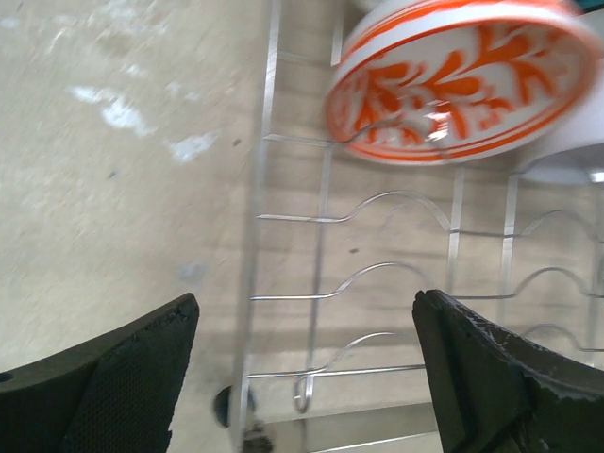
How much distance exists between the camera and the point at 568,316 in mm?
319

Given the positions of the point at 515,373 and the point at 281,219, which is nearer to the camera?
the point at 515,373

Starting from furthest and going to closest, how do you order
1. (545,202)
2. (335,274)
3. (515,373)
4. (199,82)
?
1. (545,202)
2. (335,274)
3. (199,82)
4. (515,373)

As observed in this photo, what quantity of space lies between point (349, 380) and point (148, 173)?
0.574ft

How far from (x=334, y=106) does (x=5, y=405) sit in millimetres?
154

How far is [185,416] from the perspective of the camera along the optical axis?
232 mm

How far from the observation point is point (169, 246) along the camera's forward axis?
22.6 centimetres

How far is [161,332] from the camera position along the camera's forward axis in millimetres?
118

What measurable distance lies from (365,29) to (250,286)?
0.494ft

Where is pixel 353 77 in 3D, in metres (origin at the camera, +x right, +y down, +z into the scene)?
(0.025, -0.072, 0.197)

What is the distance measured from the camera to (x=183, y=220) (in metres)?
0.228

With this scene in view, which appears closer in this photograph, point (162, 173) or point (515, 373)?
point (515, 373)

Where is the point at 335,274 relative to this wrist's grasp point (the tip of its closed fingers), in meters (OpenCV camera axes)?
(0.017, 0.004, 0.107)

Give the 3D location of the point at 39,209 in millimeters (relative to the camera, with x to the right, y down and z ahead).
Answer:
(-128, -8, 208)

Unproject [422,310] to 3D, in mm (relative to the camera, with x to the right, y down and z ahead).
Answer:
(44, 31, 143)

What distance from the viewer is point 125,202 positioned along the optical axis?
0.718ft

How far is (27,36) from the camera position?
0.204 m

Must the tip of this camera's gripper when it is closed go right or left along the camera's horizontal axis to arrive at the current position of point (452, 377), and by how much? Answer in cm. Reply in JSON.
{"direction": "right", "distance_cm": 3.9}

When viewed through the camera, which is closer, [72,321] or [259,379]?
[72,321]

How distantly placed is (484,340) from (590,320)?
0.315 metres

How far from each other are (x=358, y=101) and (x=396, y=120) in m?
0.030

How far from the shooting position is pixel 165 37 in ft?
0.727

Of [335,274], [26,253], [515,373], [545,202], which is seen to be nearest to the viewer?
[515,373]

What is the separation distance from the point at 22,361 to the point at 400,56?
24.1cm

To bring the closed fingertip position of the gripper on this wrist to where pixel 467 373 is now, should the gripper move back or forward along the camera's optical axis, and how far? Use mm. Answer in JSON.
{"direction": "back", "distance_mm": 47}

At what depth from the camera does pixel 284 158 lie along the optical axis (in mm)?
243

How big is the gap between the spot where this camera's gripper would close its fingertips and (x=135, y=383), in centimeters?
6.5
